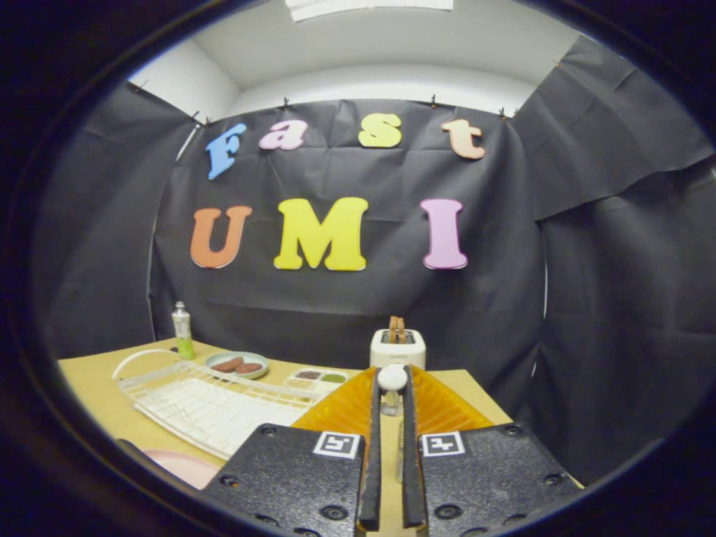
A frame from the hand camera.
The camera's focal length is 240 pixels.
**Question:** I want to know how far the surface at x=527, y=139 is from the camera. (Unit: m) Number only.
**Answer:** 0.75

**Question:** Work out how far the surface at x=254, y=254 is from the camera's viewpoint. (Unit: m) Number only.
**Answer:** 0.89

**Question:** Compute the depth of the surface at x=221, y=239 in camera coordinates. (Unit: m) Number only.
**Answer:** 0.91

**Question:** Tell me the distance between the camera and the surface at x=430, y=240. (Unit: m) Number only.
**Answer:** 0.83

**Question:** How much distance separates the camera from the surface at x=407, y=260, in m? Number only.
**Answer:** 0.83

**Question:** Camera-to-surface at x=405, y=145 range, in m? Number only.
**Answer:** 0.90

**Question:** From the camera's point of view, is the surface at x=343, y=212 more than 2 m away? Write 1 for yes and 0 for no.
**Answer:** 0

**Question:** distance between the surface at x=430, y=240 and the surface at x=405, y=145, in m? Number only.
**Answer:** 0.51

